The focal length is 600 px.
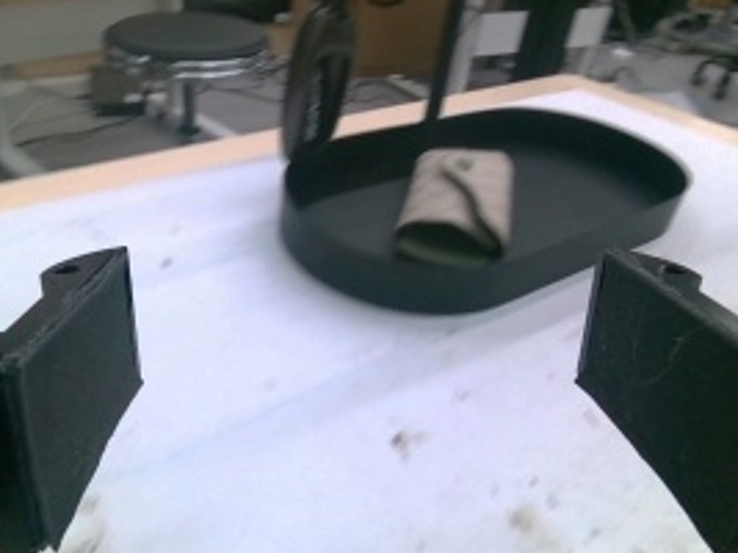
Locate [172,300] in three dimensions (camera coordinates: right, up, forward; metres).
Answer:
(-0.096, -0.011, 0.285)

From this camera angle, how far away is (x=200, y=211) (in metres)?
0.355

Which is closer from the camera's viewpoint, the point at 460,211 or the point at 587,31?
the point at 460,211

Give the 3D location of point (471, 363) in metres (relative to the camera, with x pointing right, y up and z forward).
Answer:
(0.046, -0.040, 0.280)

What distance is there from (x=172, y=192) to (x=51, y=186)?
0.083 m

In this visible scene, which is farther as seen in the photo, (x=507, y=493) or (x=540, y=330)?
(x=540, y=330)

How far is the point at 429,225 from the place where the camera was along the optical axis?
12.70 inches

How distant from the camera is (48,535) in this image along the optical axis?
0.228 feet

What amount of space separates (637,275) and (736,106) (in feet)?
11.107

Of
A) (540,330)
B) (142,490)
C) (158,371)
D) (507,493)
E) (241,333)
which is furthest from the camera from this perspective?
(540,330)

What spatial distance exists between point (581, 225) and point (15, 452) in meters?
0.387

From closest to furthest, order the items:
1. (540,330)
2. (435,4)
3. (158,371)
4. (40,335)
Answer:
(40,335) → (158,371) → (540,330) → (435,4)

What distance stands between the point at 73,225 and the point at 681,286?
0.317 meters

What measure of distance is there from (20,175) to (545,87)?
4.403 ft

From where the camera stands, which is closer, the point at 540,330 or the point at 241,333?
the point at 241,333

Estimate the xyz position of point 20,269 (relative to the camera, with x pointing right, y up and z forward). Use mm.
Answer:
(-177, 4, 287)

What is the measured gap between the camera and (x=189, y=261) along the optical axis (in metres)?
0.313

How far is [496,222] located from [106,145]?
1770 millimetres

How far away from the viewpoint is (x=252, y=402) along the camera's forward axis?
241 mm

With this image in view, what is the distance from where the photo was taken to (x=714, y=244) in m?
0.408

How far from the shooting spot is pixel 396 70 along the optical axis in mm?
2714

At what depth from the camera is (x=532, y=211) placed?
1.355 ft

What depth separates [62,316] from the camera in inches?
2.94
